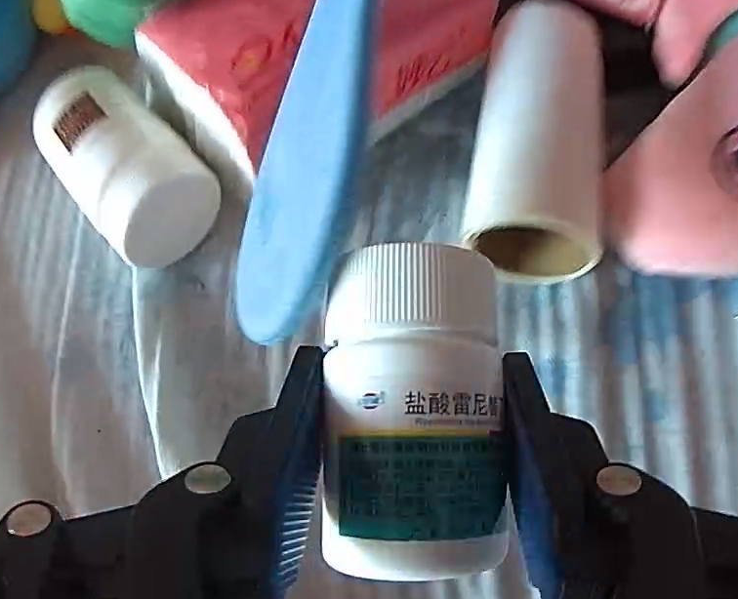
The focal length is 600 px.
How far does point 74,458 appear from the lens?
0.185m

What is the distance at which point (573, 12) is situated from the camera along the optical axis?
0.656 feet

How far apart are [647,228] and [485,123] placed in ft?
0.214

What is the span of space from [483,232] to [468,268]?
81mm

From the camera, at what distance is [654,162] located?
0.554 ft

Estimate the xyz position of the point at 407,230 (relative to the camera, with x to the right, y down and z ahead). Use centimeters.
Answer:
(1.3, -2.4, 20.7)

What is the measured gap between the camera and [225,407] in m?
0.189

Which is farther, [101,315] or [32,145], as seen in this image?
[32,145]

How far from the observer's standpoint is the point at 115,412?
0.627 ft

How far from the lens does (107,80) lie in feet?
0.642

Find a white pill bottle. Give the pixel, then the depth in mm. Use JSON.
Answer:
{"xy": [410, 433], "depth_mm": 100}

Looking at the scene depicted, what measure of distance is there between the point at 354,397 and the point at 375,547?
0.027 metres

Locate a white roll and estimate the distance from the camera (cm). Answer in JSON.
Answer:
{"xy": [537, 150], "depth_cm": 17.8}

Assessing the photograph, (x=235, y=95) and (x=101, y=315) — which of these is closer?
(x=235, y=95)

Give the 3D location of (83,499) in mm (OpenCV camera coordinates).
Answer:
(-96, 70, 179)

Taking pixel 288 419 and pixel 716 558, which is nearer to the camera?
pixel 716 558

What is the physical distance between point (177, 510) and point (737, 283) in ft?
0.648

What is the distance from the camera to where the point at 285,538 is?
0.260 feet

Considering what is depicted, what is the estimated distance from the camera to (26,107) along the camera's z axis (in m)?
0.248
